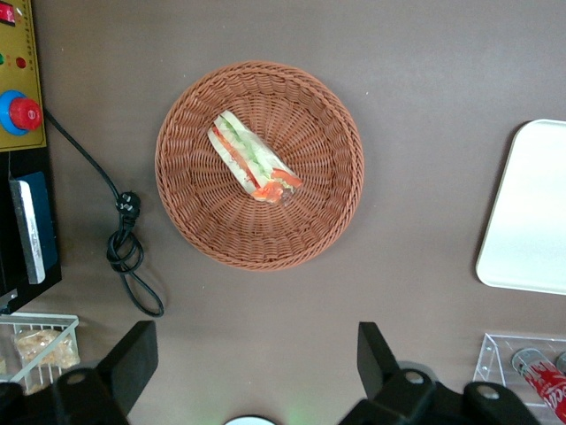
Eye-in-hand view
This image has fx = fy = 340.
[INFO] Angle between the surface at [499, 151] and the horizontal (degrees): 0
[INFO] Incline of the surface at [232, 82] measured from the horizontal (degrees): 60
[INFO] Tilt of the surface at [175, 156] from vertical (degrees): 30
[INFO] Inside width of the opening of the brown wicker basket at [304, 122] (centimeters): 27.2
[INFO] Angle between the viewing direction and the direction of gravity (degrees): 16
